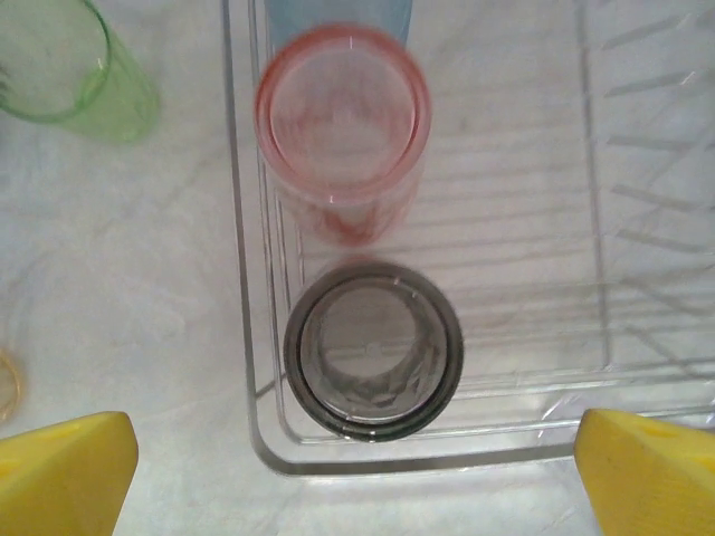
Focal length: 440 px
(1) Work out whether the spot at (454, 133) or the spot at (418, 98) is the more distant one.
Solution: the spot at (454, 133)
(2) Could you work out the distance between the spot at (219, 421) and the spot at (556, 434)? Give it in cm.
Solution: 23.8 centimeters
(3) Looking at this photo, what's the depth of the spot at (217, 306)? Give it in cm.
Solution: 30.7 centimeters
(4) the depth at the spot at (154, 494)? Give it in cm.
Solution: 30.7 centimeters
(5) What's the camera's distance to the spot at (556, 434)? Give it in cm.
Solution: 30.7 centimeters
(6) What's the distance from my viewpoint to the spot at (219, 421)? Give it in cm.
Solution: 30.7 centimeters
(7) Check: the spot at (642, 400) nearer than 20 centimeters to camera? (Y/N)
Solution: N
